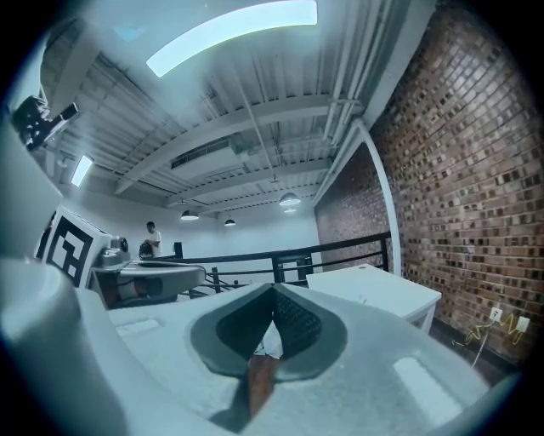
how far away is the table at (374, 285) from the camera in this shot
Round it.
0.62 metres
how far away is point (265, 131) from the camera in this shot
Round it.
2.08 metres
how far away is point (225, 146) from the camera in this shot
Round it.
1.95 metres
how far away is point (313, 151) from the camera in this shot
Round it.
2.83 metres
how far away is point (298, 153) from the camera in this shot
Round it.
2.90 metres
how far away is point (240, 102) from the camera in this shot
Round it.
1.43 metres
